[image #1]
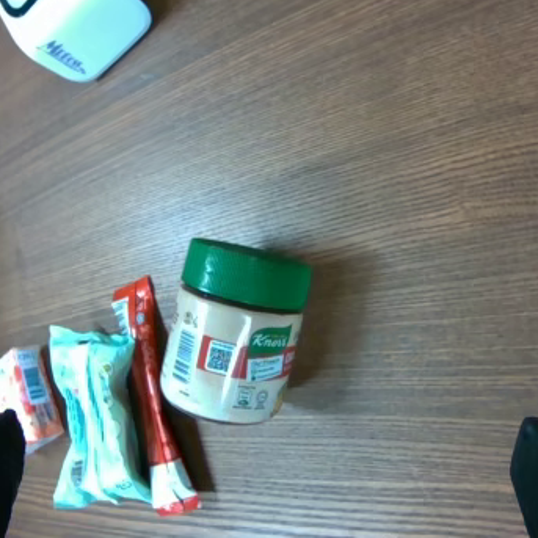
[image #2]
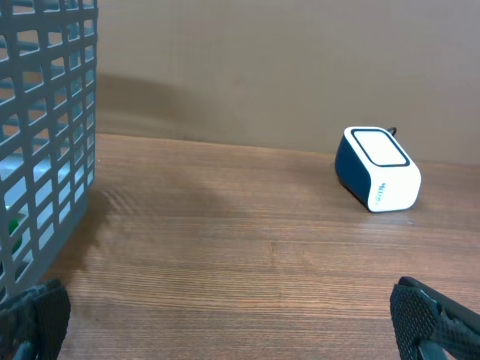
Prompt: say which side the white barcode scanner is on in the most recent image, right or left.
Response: Right

